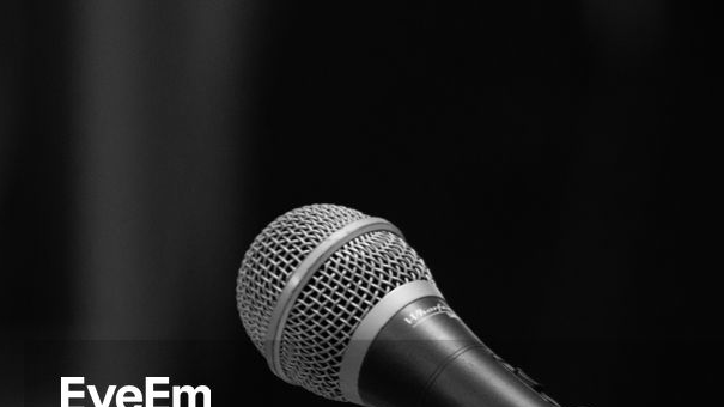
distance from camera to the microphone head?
63.4 cm

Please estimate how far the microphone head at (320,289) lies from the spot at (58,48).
29.3 cm

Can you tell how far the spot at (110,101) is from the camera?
88.3 cm

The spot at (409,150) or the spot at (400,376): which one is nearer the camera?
the spot at (400,376)

